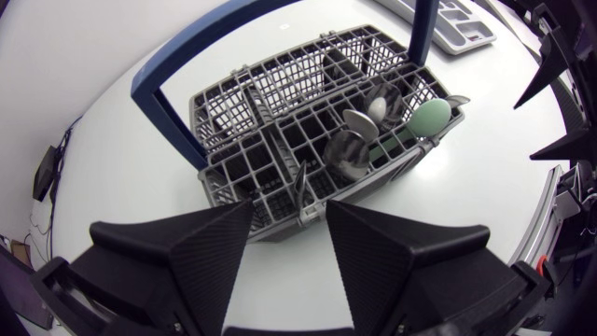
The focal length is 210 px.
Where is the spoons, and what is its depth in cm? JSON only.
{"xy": [359, 126], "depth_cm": 12.9}
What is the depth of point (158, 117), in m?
0.097
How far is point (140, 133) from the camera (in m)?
0.350
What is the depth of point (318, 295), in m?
0.200
